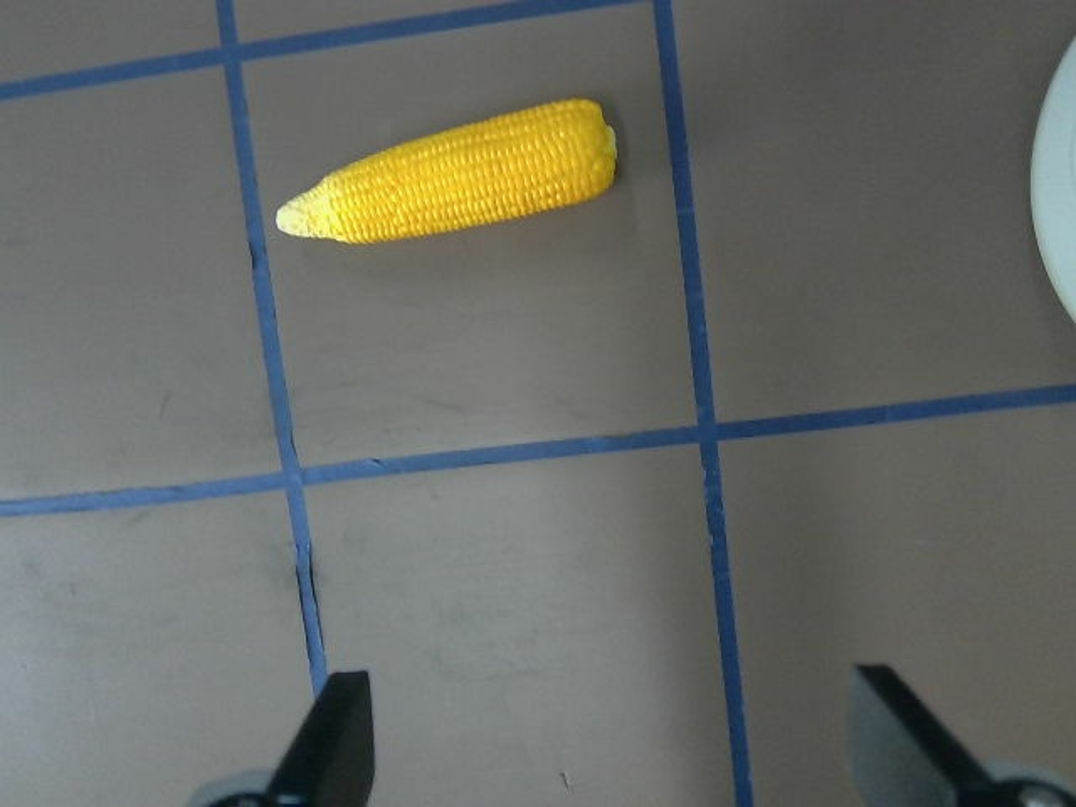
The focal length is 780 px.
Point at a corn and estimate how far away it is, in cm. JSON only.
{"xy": [540, 158], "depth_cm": 38.0}
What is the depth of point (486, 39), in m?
0.422
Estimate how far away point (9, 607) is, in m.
0.472
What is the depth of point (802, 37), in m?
0.409
